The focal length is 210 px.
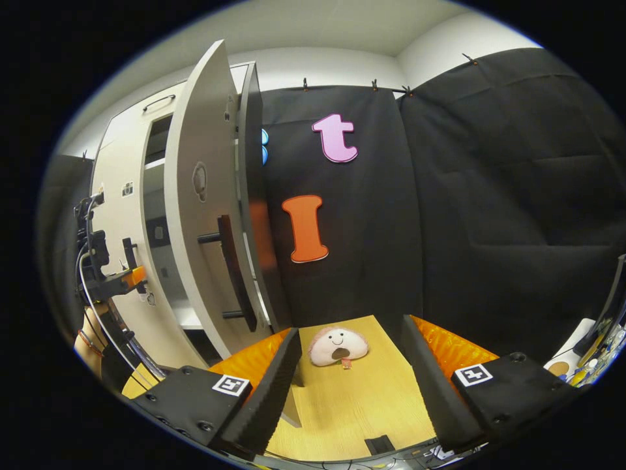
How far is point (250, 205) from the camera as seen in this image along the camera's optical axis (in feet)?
1.40

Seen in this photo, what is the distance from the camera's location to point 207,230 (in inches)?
8.88

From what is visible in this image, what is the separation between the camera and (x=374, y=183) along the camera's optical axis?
963 mm

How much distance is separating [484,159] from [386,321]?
3.523 ft

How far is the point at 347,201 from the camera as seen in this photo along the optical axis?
38.11 inches

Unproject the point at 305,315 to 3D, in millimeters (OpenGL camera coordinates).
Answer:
(-51, -479, -1027)

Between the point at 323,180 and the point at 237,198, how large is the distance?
0.60 m

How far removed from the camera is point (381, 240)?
3.278 feet

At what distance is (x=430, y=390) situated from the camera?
5.9cm

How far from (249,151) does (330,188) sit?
55.8cm

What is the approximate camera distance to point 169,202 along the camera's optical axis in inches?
6.11

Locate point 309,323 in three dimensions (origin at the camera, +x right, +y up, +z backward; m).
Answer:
(-0.033, -0.538, -1.036)

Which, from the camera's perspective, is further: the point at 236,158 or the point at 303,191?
the point at 303,191

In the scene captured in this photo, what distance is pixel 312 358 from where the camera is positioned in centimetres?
64.9

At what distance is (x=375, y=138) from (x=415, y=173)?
0.30 m

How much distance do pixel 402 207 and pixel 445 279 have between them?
18.91 inches

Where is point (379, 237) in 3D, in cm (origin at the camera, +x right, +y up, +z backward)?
(32.7, -1.6, -99.8)

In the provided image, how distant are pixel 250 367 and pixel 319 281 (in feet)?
3.08

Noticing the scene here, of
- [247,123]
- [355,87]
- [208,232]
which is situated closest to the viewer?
[208,232]

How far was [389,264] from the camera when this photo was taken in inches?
39.96

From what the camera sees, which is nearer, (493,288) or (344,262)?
(493,288)

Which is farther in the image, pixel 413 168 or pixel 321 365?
pixel 413 168

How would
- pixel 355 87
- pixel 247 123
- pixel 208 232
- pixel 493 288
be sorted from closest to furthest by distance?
pixel 208 232 < pixel 247 123 < pixel 493 288 < pixel 355 87
